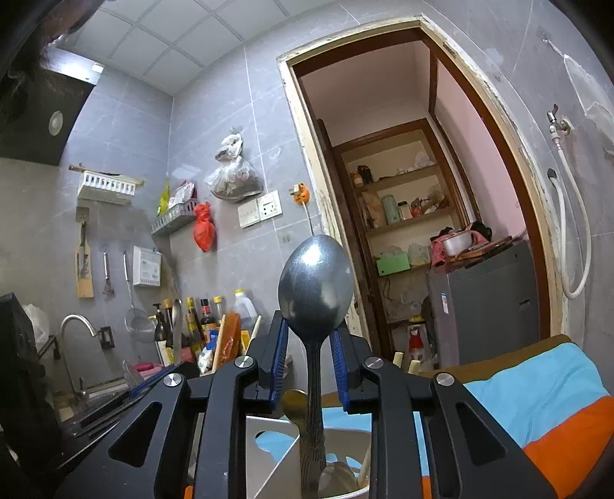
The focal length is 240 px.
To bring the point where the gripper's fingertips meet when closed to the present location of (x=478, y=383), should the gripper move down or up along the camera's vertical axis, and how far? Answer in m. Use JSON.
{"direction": "down", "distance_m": 0.142}

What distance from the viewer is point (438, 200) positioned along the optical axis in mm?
1701

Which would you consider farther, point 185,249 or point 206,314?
point 185,249

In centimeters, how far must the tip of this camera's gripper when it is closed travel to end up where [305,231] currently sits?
61.2

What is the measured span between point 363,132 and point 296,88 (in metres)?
1.296

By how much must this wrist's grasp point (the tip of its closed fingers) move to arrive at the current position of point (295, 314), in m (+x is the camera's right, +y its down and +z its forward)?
(-0.005, -0.009, -0.018)

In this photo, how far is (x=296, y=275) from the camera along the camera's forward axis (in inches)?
4.54

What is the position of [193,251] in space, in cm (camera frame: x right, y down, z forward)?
(-46.7, -2.2, 92.5)

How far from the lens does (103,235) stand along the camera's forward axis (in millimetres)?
678

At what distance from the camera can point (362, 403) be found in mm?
71

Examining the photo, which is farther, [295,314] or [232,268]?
[232,268]

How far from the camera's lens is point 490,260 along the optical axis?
0.793 meters

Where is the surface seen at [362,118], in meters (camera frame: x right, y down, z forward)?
(0.543, -1.283, 1.867)

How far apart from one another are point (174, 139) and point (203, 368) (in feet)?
3.803

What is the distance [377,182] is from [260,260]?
148.1 cm

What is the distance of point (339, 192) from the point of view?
82.6cm

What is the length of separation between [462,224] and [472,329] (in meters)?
1.062

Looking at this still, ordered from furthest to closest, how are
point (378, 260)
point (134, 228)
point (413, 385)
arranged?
point (378, 260), point (134, 228), point (413, 385)

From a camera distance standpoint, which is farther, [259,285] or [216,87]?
[216,87]

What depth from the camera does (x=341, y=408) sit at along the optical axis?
0.993 feet

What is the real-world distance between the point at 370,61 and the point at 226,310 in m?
1.809

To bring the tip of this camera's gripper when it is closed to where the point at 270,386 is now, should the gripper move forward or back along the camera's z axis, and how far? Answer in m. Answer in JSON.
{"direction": "back", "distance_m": 0.053}

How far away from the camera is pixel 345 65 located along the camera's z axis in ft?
4.050

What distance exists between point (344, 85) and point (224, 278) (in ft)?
5.374

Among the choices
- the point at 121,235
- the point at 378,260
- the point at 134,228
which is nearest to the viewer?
the point at 121,235

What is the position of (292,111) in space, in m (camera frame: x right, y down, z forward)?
(-0.043, -0.546, 0.768)

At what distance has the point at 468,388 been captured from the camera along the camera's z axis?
0.753ft
